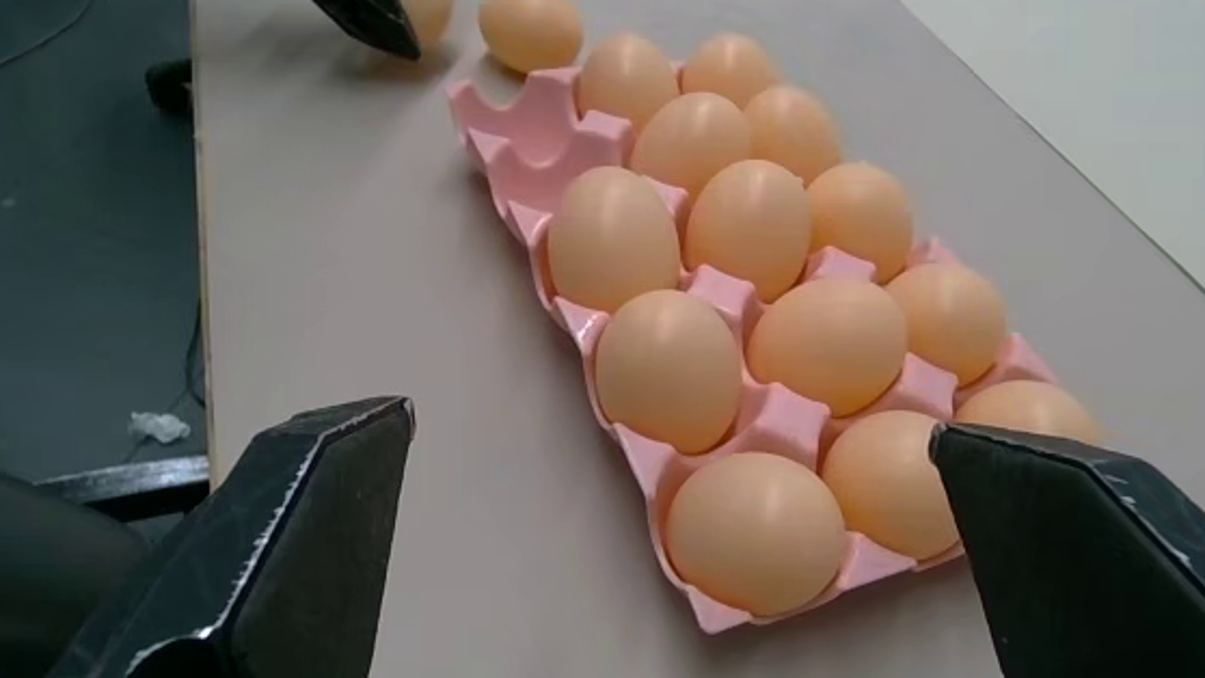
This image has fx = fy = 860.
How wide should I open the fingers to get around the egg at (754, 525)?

0.040 m

